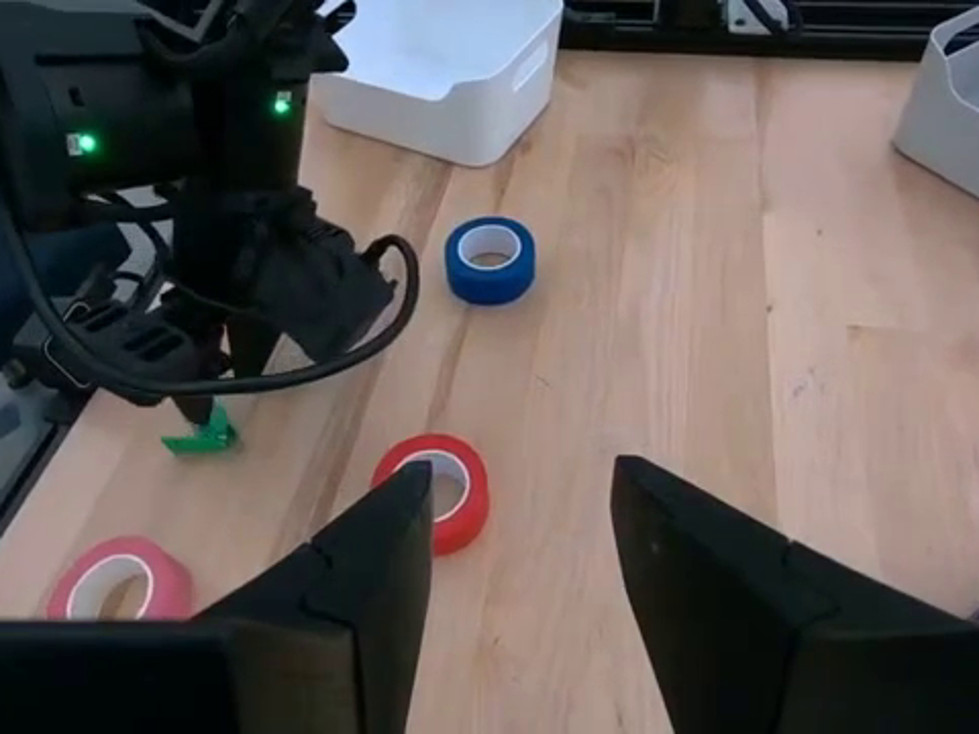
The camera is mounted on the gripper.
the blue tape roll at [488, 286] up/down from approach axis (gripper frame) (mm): 43 down
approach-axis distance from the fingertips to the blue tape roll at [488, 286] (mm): 327
